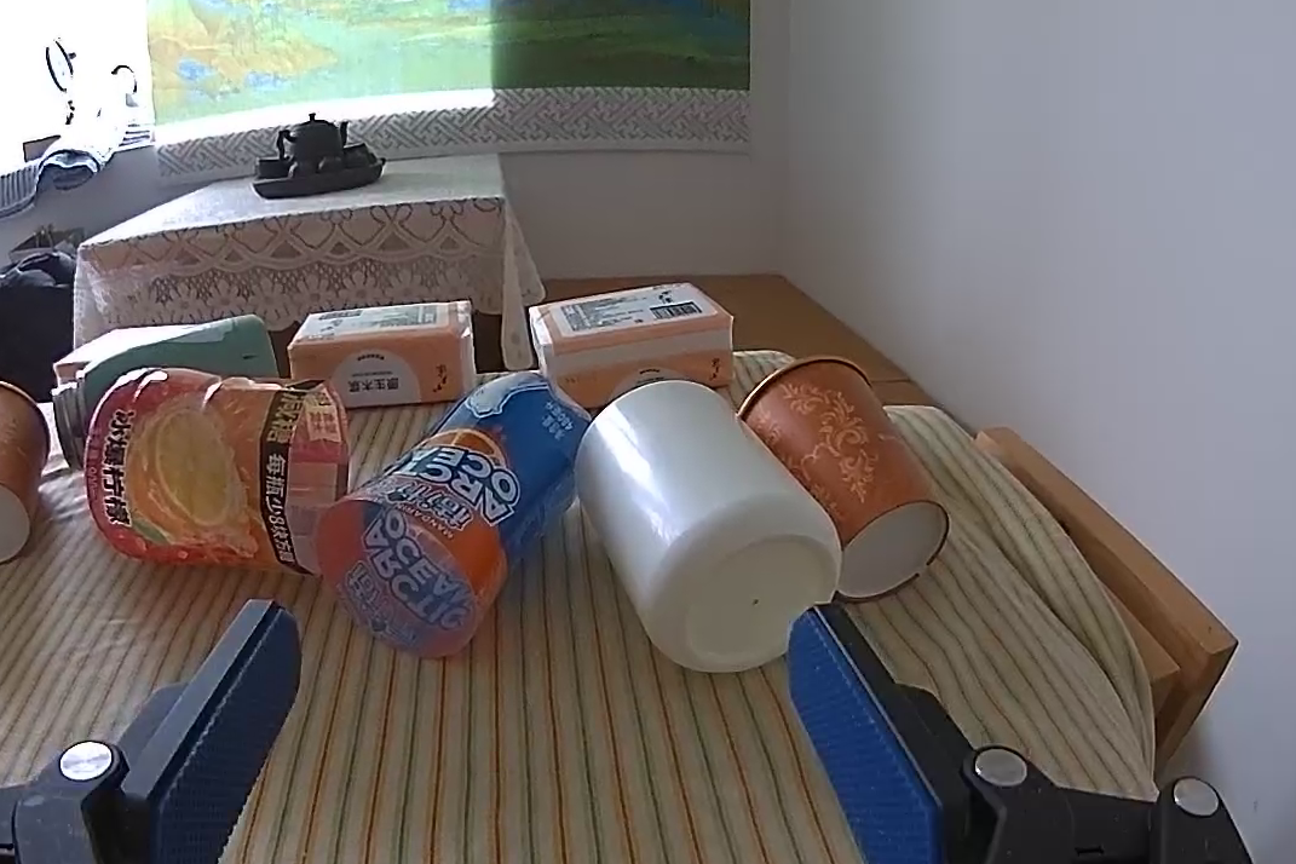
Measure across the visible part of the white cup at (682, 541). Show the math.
Physical size ≈ 6.7 cm
Edges: (626, 592), (773, 459)
Size in the image = √((773 - 626)² + (592 - 459)²) = 198 px
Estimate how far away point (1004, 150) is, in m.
0.928
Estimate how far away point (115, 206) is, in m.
1.686
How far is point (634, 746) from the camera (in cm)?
22.1
